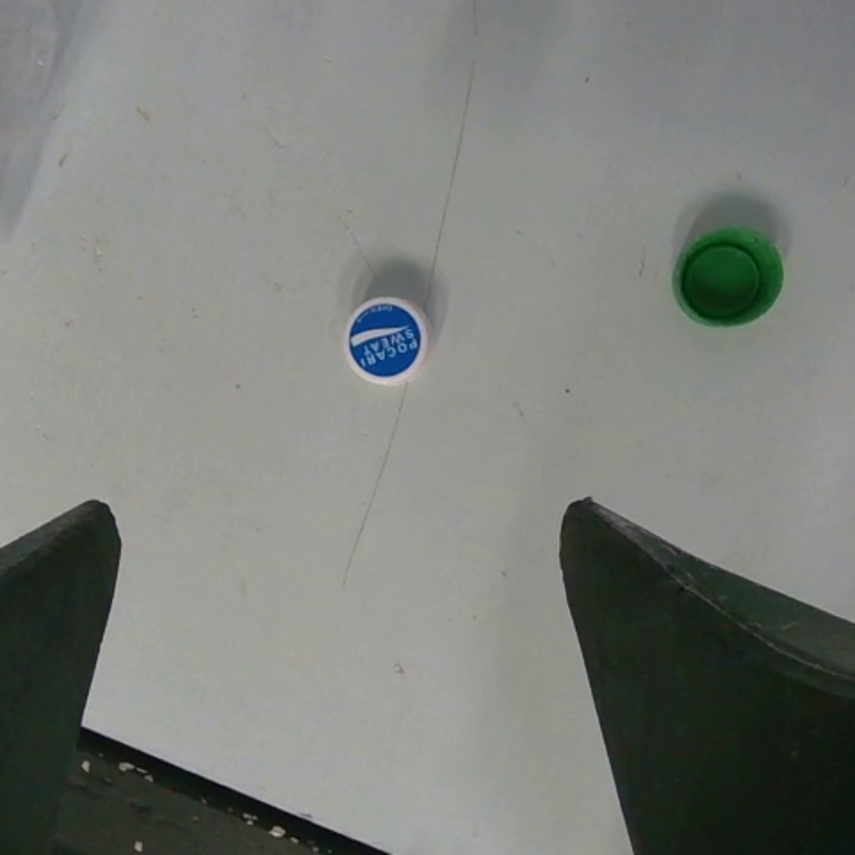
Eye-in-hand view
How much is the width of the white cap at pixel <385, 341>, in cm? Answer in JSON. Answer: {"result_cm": 2.5}
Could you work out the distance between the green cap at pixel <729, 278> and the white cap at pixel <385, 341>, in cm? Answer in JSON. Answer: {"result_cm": 11.1}
